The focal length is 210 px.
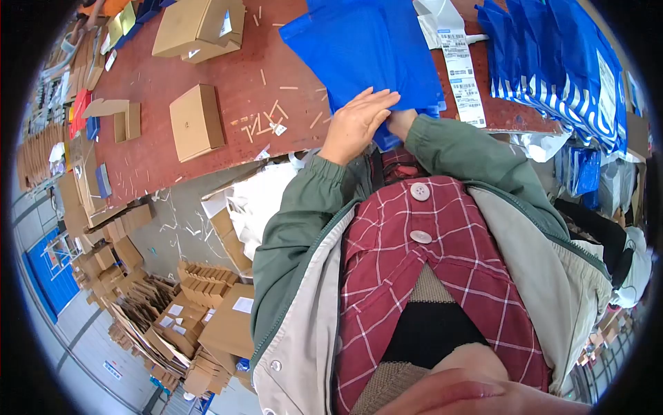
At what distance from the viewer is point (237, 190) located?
0.867 metres

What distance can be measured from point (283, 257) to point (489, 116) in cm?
57.7

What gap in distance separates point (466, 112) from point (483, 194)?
1.148 ft

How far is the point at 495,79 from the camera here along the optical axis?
0.329 meters

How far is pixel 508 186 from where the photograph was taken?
0.215 m

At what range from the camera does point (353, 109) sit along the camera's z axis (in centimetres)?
28.7

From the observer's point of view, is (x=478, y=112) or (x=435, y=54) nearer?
(x=435, y=54)

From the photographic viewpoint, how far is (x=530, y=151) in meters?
0.742

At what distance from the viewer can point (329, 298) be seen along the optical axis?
0.184 meters

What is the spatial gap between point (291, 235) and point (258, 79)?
0.423m

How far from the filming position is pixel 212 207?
0.807 meters

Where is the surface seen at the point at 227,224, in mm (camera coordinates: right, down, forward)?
(-513, 90, 899)

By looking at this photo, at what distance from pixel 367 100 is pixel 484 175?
209mm

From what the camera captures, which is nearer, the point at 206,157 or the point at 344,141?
the point at 344,141

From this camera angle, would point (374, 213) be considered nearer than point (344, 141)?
Yes

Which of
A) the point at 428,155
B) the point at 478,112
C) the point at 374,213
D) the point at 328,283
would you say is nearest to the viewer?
the point at 328,283

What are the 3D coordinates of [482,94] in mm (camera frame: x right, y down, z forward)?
(375, -285, 394)

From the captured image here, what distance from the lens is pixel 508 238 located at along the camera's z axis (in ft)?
0.497

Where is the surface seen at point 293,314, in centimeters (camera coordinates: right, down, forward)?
(-4.1, 10.1, 17.7)

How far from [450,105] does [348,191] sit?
1.107 ft

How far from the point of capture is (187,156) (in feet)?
1.622

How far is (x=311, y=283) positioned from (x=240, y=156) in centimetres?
47.6

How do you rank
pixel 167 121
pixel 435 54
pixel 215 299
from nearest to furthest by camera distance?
pixel 435 54 → pixel 167 121 → pixel 215 299
